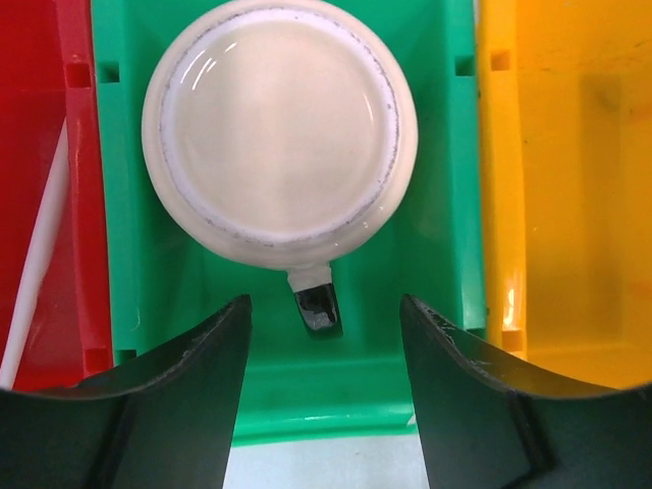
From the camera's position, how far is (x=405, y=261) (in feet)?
0.628

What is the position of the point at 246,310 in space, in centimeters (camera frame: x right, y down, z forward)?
(-2.9, 2.2, 13.7)

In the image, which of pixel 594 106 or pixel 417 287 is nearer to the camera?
pixel 417 287

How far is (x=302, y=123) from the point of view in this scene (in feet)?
0.401

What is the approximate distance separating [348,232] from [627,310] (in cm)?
18.1

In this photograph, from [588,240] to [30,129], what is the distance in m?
0.295

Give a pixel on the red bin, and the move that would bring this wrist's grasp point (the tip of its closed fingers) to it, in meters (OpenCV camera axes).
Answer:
(41,153), offset (-0.144, -0.065, 0.050)

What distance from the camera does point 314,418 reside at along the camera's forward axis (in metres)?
0.167

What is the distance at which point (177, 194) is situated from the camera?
4.62 inches

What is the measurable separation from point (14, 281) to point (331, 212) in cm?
18.3

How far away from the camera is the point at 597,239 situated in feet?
0.698

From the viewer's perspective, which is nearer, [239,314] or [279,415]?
[239,314]

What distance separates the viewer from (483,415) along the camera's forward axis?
6.9cm

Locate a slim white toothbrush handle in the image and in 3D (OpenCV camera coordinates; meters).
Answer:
(44, 250), at (-0.125, 0.001, 0.173)

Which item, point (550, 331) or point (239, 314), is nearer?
point (239, 314)

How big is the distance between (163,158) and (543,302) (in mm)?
199

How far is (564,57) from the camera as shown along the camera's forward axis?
190 mm

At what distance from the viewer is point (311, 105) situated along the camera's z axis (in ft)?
0.400

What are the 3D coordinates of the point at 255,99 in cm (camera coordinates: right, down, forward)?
(-2.3, -4.5, 12.1)
